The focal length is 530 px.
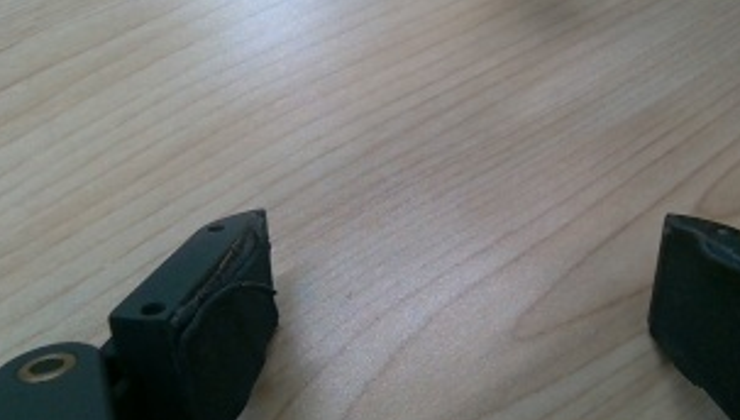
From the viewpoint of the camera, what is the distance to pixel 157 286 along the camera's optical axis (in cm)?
6.8

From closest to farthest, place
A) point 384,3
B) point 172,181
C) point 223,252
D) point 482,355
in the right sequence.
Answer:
point 223,252 → point 482,355 → point 172,181 → point 384,3

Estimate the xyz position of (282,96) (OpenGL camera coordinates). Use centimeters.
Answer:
(-2.1, 2.7, -13.2)

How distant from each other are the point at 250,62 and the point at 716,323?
0.385 feet

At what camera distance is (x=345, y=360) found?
0.325 ft

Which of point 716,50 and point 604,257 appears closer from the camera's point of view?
point 604,257

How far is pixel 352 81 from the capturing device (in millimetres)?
133

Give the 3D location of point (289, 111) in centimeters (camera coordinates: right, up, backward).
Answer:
(-1.9, 2.4, -13.0)

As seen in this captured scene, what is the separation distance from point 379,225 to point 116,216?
5.7 centimetres

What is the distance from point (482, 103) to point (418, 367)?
6.5cm

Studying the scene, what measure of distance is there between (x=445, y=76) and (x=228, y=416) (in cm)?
9.4

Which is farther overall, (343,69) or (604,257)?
(343,69)

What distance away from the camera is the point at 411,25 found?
0.142 metres

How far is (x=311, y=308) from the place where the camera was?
4.12 inches

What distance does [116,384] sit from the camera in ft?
0.206

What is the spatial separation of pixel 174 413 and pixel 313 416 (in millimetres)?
36

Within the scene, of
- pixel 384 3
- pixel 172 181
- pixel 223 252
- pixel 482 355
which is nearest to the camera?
pixel 223 252

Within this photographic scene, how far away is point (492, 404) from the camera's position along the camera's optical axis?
93 mm

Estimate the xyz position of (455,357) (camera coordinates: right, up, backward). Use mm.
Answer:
(16, -28, -98)

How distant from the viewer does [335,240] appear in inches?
4.41

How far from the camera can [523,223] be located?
0.111 metres

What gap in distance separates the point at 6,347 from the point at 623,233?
4.92 inches

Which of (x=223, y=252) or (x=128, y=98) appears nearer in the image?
(x=223, y=252)
